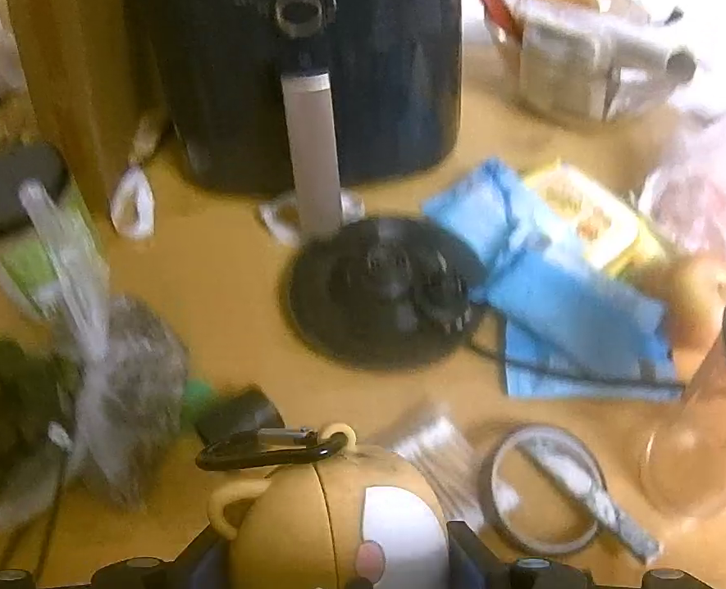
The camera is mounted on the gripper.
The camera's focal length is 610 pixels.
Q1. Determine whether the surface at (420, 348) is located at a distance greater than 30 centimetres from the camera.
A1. Yep

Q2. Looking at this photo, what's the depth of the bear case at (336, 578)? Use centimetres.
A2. 11.1

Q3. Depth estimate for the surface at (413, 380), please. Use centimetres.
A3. 41.8

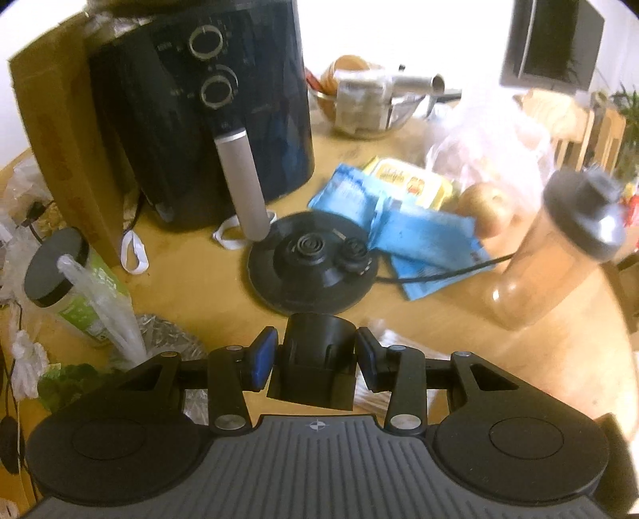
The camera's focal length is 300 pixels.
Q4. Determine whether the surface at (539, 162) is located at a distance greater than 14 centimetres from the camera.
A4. Yep

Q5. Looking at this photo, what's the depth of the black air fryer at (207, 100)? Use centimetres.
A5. 24.4

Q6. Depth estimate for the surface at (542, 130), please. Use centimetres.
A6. 35.0

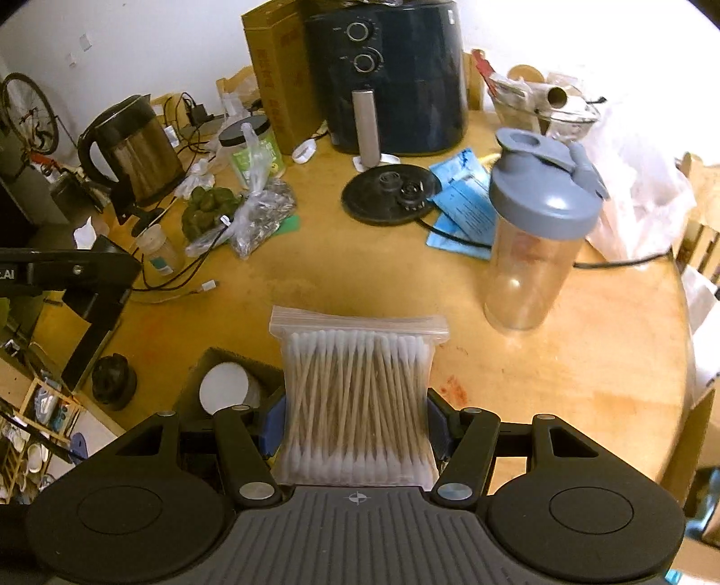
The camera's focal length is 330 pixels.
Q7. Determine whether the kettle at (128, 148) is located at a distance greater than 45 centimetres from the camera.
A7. Yep

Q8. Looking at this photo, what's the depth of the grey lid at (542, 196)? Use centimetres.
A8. 19.1

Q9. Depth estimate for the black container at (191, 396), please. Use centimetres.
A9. 28.2

